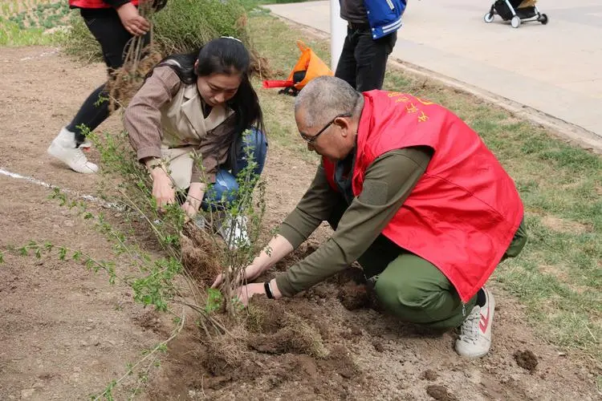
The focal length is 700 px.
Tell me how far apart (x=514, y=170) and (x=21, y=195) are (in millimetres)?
2931

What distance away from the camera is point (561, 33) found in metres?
7.65

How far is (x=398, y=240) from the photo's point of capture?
2426mm

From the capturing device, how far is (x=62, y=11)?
8961 mm

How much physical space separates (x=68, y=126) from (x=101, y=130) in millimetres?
859

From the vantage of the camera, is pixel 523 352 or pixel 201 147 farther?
pixel 201 147

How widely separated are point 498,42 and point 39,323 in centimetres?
628

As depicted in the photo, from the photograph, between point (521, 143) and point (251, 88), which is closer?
point (251, 88)

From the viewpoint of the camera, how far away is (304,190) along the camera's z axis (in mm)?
4105

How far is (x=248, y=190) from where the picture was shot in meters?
2.35

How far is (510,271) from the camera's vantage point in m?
3.23

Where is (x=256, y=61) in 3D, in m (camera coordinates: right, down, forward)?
(-0.42, -1.30, 6.54)

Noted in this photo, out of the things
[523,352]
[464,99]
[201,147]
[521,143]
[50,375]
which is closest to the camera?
[50,375]

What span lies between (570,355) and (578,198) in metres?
1.58

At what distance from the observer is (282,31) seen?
8.72m

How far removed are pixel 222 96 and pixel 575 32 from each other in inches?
236

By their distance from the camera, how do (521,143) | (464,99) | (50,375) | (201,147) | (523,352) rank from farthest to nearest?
(464,99), (521,143), (201,147), (523,352), (50,375)

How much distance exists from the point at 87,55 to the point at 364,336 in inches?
191

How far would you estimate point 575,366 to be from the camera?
8.52 ft

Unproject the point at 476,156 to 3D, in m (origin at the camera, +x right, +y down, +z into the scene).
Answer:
(0.62, -0.16, 2.49)

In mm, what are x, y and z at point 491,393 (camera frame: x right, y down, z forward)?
(663, 671, 2426)

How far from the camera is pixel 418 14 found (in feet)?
30.5

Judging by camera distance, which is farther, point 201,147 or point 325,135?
point 201,147
